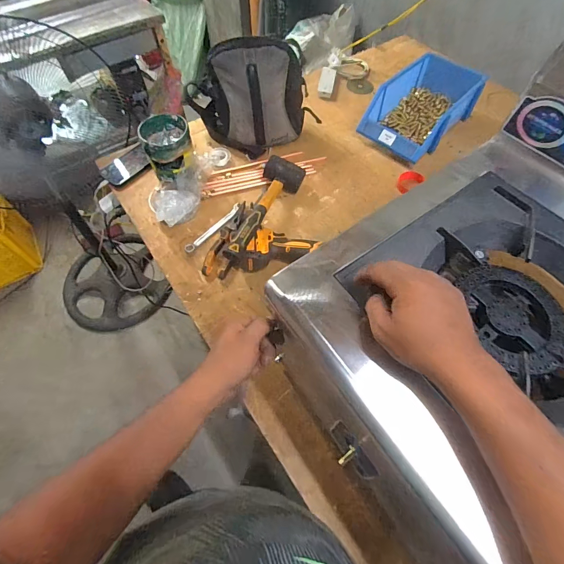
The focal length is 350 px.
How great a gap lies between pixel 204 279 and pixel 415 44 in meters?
1.151

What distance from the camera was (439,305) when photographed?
0.993 ft

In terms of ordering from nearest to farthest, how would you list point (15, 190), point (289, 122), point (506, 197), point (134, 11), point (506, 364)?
point (506, 364) → point (506, 197) → point (289, 122) → point (134, 11) → point (15, 190)

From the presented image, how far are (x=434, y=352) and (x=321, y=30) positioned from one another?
1.598 meters

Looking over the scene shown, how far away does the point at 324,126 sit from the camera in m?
0.953

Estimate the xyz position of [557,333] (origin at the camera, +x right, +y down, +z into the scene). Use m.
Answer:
(0.317, 0.055, 0.409)

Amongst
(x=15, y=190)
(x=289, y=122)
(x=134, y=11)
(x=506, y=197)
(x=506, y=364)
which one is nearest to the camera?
(x=506, y=364)

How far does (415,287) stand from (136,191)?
2.486ft

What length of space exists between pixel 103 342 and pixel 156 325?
0.748 ft

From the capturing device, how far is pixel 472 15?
3.199 ft

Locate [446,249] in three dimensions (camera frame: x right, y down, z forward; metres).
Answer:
(0.210, -0.044, 0.438)

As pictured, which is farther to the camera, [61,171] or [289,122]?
[61,171]

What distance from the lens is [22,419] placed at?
142.6 cm

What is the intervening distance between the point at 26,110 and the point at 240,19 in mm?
1406

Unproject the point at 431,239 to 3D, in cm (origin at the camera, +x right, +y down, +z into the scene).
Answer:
(18.6, -5.5, 42.7)

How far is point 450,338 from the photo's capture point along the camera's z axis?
0.300m

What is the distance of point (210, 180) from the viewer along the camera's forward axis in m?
0.843

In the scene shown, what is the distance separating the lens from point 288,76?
78.3 cm

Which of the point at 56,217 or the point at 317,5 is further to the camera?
the point at 56,217

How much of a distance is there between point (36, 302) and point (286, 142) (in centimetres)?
136.7

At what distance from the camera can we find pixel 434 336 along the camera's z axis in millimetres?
302

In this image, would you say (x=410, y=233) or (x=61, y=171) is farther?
(x=61, y=171)

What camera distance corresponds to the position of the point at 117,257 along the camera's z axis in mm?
1527
